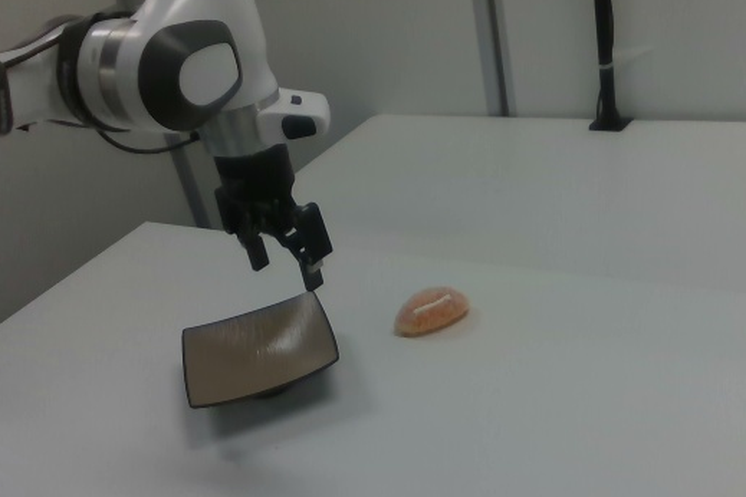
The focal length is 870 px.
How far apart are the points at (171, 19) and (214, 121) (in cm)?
11.6
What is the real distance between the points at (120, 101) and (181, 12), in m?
0.093
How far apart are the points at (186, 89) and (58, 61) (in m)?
0.123
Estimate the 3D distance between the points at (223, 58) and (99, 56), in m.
0.102
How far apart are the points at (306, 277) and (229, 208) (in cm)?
12.3
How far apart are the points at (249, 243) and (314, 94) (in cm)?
19.5
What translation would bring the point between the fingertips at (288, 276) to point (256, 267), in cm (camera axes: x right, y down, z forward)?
-3.9, -1.0, 1.9
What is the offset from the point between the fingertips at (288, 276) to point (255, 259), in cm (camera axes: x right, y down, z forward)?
-4.0, -2.0, 1.4
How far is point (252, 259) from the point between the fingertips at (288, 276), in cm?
4.8
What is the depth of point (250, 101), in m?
0.830
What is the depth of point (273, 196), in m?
0.890
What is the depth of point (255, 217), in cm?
93.7
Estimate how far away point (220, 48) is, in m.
0.759
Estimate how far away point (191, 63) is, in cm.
73.5
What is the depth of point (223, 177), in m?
0.886
